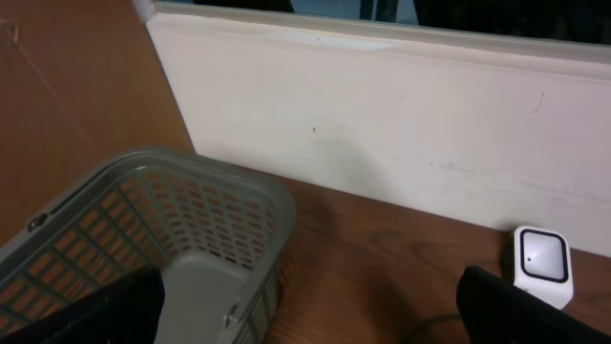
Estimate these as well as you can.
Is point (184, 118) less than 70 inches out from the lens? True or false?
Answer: true
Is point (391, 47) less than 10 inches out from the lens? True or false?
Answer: false
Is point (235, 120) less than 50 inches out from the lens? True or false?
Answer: true
